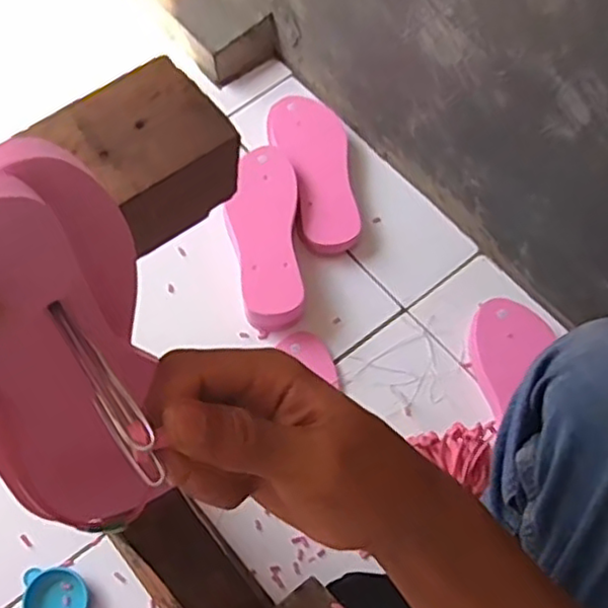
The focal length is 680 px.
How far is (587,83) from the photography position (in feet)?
2.261

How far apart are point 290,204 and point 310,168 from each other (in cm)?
7.5

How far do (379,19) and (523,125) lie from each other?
0.224 m

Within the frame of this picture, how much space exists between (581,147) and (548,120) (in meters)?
0.044

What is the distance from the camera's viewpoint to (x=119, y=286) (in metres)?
0.264

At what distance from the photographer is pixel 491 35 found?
0.749 m

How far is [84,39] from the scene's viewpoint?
3.855ft

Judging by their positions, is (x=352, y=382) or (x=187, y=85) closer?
(x=187, y=85)

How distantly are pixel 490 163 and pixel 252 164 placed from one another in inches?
11.56

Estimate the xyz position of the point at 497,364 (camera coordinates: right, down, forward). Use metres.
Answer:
(0.222, 0.075, 0.815)

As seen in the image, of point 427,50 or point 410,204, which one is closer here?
point 427,50

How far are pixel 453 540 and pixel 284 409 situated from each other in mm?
93

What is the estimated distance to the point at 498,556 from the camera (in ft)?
0.937

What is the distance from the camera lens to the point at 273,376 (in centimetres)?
24.8

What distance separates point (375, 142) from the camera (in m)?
0.996

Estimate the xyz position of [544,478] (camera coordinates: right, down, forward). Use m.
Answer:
(0.142, 0.106, 0.411)

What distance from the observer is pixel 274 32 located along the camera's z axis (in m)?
1.033

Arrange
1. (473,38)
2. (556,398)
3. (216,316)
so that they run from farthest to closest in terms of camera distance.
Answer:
(216,316), (473,38), (556,398)

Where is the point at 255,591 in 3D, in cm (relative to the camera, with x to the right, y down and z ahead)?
(-4.6, 27.0, 60.5)

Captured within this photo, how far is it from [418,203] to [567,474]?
599 millimetres

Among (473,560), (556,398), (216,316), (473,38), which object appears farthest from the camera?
(216,316)

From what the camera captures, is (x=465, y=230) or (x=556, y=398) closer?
(x=556, y=398)

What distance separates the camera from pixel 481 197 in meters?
0.885
